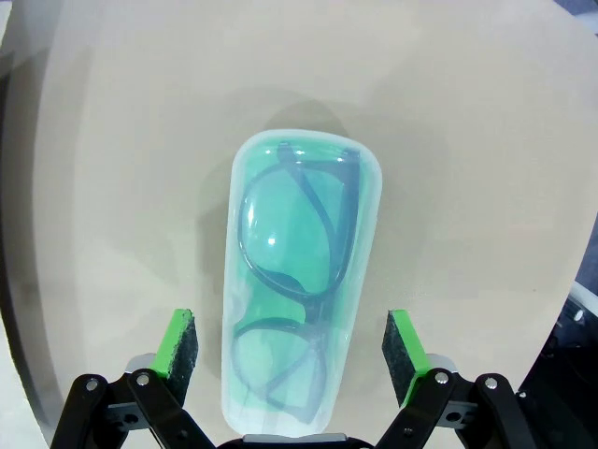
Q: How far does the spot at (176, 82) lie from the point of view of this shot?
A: 138 mm.
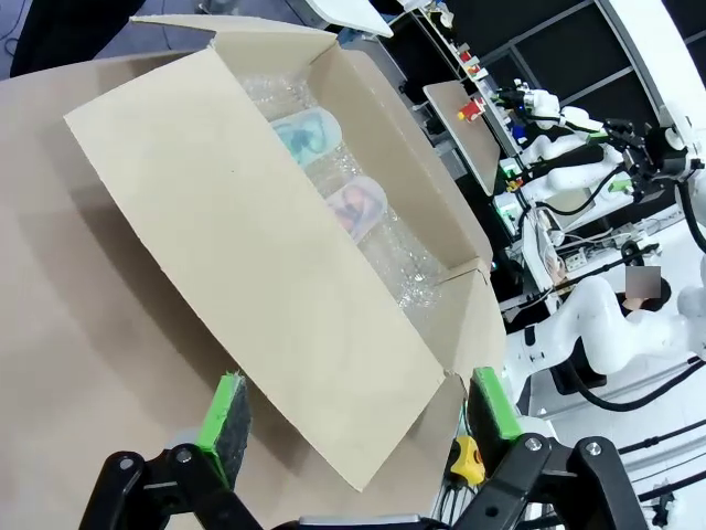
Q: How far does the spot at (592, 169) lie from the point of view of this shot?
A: 1795 mm.
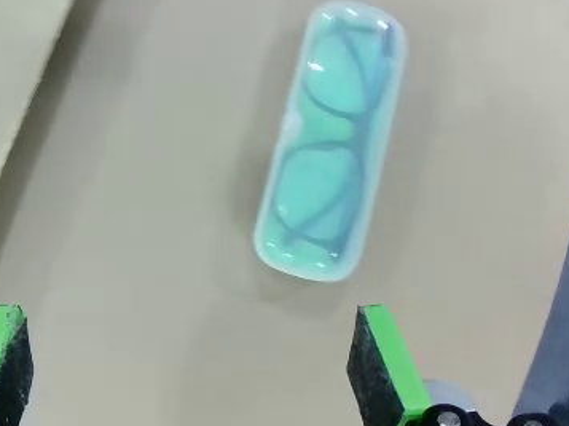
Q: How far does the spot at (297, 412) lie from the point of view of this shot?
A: 335 mm.
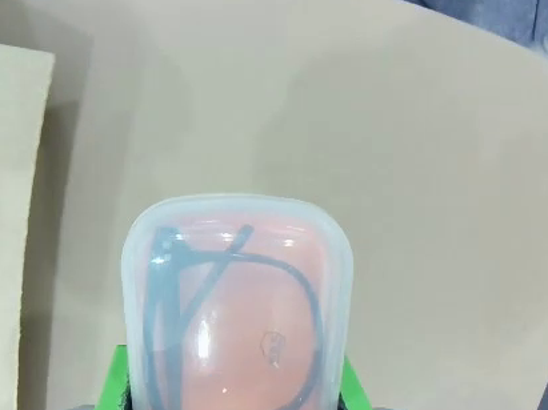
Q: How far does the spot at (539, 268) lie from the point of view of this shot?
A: 292 mm.
